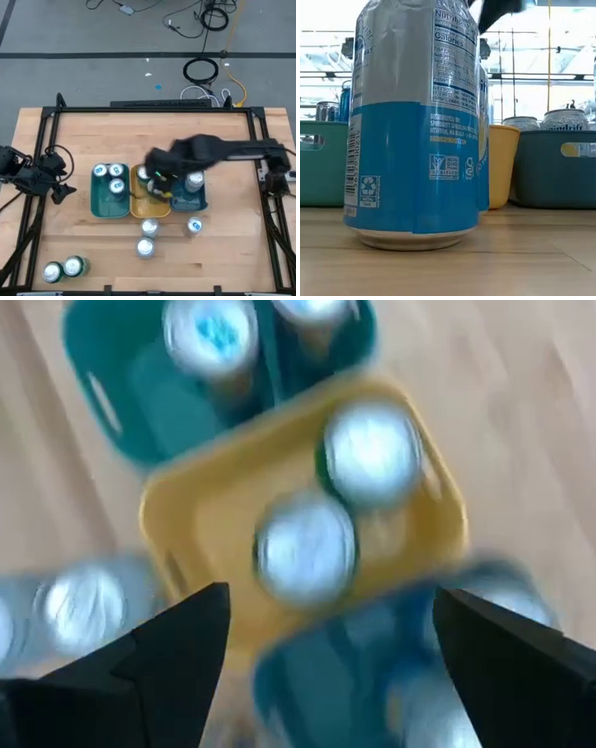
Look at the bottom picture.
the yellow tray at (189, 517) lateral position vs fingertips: Left: 10 cm
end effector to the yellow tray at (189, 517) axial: 22 cm
